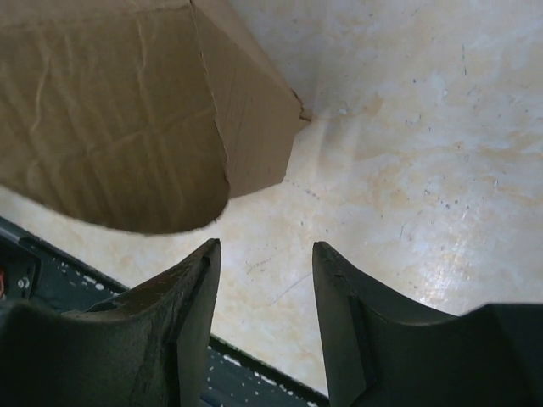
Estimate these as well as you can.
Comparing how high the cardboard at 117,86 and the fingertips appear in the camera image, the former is higher.
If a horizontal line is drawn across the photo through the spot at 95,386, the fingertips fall above it.
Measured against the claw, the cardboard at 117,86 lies left.
